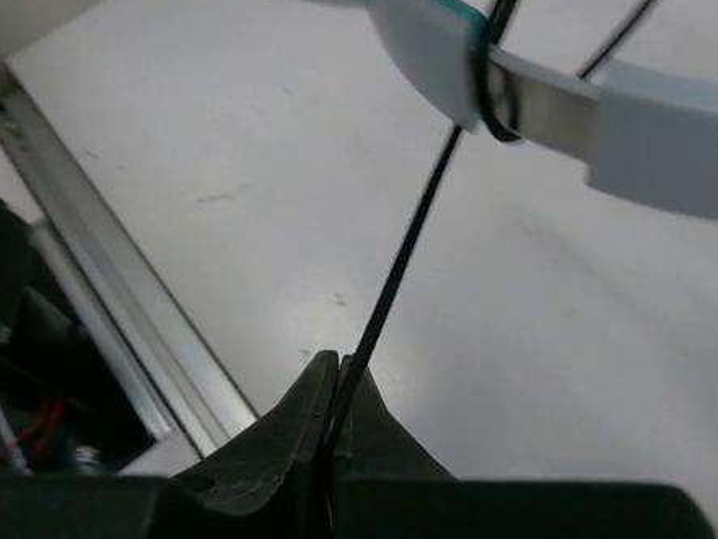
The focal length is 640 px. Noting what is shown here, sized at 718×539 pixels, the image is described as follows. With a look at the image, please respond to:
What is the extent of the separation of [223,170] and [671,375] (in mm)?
330

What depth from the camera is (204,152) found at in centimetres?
48.6

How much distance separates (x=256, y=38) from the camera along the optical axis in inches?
21.16

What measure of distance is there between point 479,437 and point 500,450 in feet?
0.044

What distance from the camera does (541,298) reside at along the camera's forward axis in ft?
1.287

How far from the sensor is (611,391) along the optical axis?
0.359 m

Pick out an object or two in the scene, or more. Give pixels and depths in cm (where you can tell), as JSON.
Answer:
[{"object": "thin black cable", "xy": [424, 202]}, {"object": "headband", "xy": [709, 145], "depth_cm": 9.4}]

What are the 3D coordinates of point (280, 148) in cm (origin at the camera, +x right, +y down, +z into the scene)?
(-5.8, -8.9, 47.8)

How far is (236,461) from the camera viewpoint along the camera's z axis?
8.3 cm

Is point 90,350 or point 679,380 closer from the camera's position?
point 679,380

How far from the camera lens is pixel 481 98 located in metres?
0.122

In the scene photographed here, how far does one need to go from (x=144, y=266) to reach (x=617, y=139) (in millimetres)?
396

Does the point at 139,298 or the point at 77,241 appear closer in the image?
the point at 139,298

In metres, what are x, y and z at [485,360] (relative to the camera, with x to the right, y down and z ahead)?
(0.075, 0.054, 0.378)

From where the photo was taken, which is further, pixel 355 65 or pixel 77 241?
pixel 355 65

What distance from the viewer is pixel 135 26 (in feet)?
1.857

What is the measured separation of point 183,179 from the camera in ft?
1.565

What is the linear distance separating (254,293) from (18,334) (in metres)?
0.141
